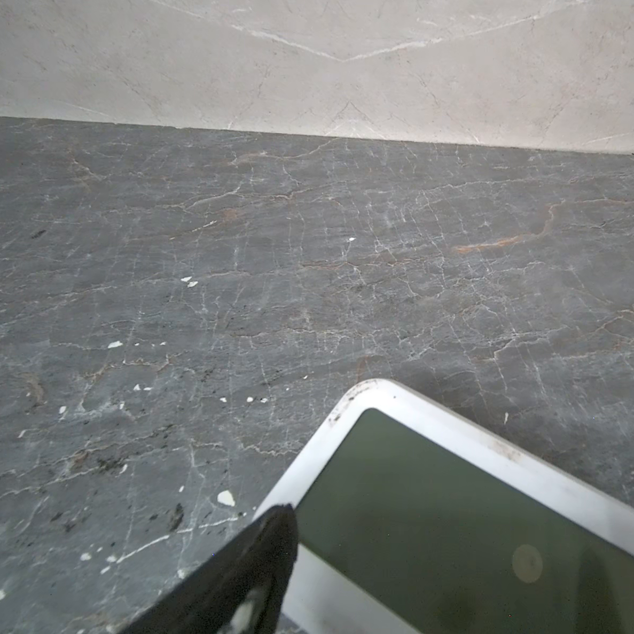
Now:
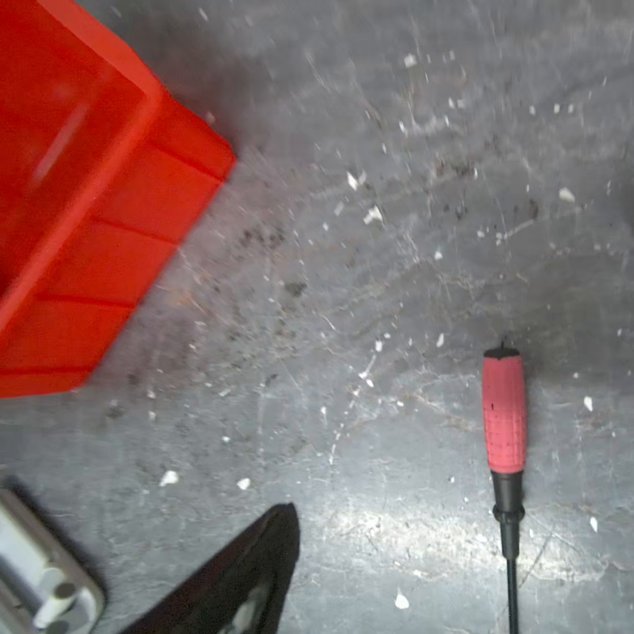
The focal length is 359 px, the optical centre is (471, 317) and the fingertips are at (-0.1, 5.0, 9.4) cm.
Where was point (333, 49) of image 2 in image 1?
[35, 328]
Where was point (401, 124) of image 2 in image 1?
[63, 407]
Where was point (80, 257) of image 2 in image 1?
out of view
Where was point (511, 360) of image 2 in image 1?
out of view
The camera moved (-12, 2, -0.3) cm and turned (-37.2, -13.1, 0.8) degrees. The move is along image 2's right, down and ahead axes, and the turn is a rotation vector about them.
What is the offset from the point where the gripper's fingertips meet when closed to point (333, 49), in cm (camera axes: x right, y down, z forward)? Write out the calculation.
In image 1: (35, 328)
Lens distortion: small
Without the rotation = (35, 328) rotated by (37.2, 13.1, -0.8) degrees = (138, 96)
Parallax in x = 138 − 333 = -195 px
Pixels from centre = 138 − 471 = -333 px
Depth = (focal length × move right − pixels from centre × move ahead) ÷ parallax = (359 × (-12) − (-333) × (-0.3)) ÷ (-195) = (-4308 − 99.9) ÷ (-195) = -4407.9 ÷ (-195) = 22.6 cm
Right of the camera ≈ -8.7 cm
Down from the camera ≈ -15.8 cm
Offset = (right, down, depth) − fingertips = (-8.7, -15.8, 22.6) − (-0.1, 5.0, 9.4) = (-8.6, -20.8, 13.2) cm
Between the fingers? no
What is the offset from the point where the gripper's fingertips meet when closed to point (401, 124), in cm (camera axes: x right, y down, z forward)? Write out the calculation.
In image 1: (63, 407)
Lens distortion: small
Without the rotation = (63, 407) rotated by (37.2, 13.1, -0.8) degrees = (200, 173)
Parallax in x = 200 − 401 = -201 px
Pixels from centre = 200 − 471 = -271 px
Depth = (focal length × move right − pixels from centre × move ahead) ÷ parallax = (359 × (-12) − (-271) × (-0.3)) ÷ (-201) = (-4308 − 81.3) ÷ (-201) = -4389.3 ÷ (-201) = 21.8 cm
Right of the camera ≈ -4.2 cm
Down from the camera ≈ -11.0 cm
Offset = (right, down, depth) − fingertips = (-4.2, -11.0, 21.8) − (-0.1, 5.0, 9.4) = (-4.1, -16.0, 12.4) cm
Between the fingers? no
